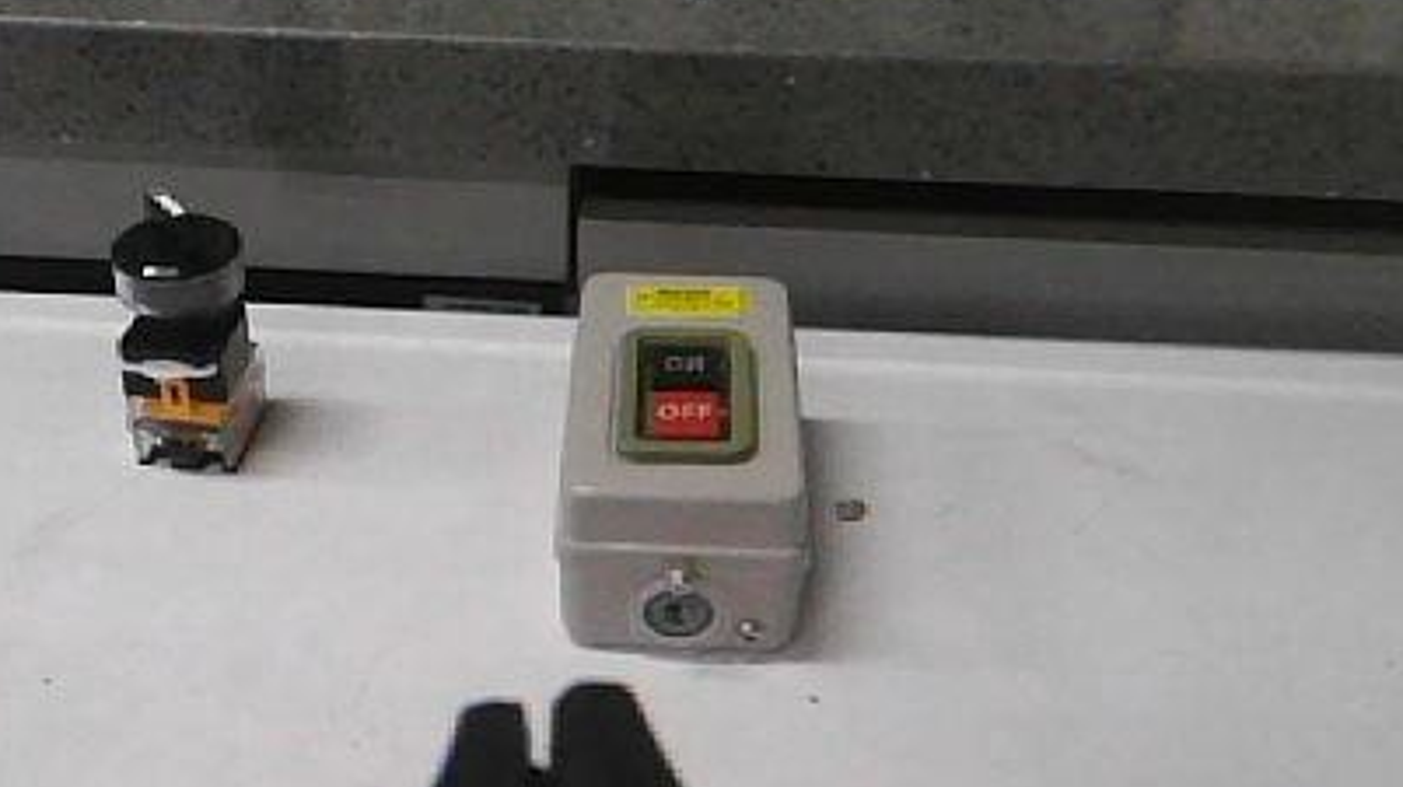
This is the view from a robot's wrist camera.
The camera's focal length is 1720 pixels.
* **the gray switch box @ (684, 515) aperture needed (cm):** 6
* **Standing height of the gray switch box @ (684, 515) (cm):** 5
